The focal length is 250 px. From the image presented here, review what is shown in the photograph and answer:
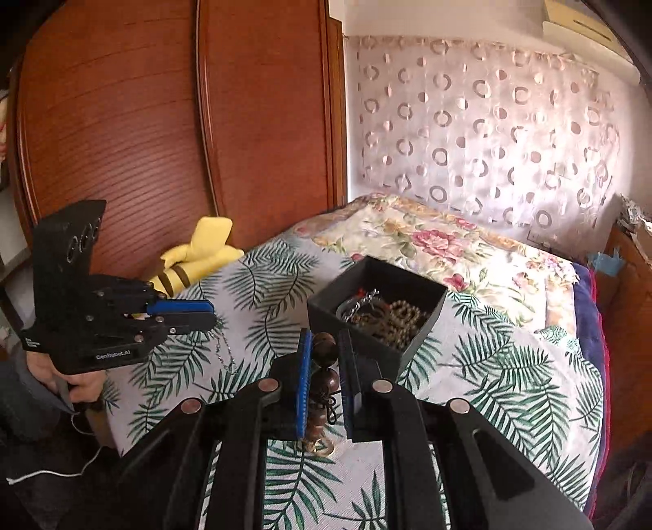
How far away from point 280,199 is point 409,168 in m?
1.347

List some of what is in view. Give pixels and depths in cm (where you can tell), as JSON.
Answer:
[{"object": "brown bead bracelet", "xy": [324, 354]}, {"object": "box", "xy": [326, 310]}, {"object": "wooden wardrobe", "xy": [163, 122], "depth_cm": 61.0}]

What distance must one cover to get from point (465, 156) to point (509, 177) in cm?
38.6

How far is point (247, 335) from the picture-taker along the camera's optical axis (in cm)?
32.2

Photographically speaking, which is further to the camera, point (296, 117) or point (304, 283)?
point (296, 117)

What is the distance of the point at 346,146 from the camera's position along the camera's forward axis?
215.3cm

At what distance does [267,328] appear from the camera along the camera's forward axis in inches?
12.99

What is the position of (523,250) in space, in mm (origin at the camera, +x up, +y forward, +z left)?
(127, 986, -1014)

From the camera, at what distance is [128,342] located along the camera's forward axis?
124 mm

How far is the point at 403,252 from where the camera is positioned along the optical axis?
39.54 inches

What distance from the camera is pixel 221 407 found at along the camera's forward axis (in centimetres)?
6.8

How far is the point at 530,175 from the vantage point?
1282 millimetres

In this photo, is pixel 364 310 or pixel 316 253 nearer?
pixel 364 310

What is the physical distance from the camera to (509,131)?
122.6 centimetres

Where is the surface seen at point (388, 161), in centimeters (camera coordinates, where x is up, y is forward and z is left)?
(100.9, 202.0, -56.8)

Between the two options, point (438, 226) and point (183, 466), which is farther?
point (438, 226)

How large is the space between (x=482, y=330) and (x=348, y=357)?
0.291 m

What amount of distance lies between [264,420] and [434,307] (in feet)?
0.928
